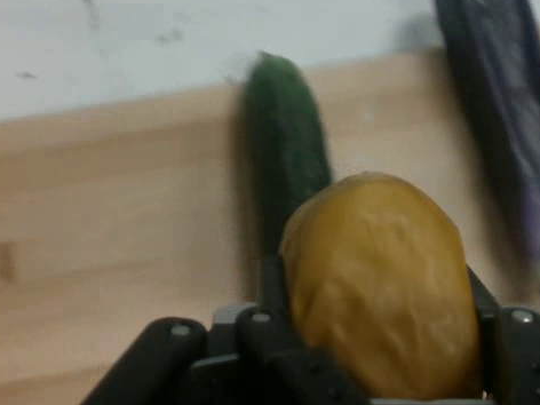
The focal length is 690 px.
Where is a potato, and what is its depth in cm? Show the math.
Pixel: (382, 284)
Edge pixels: (289, 305), (468, 277)
Size in the image = √((468 − 289)² + (305 − 277)²) = 181 px
Physical size ≈ 3.9 cm
Depth = focal length × physical size ÷ size in the image = 690 × 3.9 ÷ 181 = 14.9 cm
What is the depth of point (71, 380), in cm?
32.4
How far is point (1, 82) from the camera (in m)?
0.39
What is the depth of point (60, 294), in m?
0.34
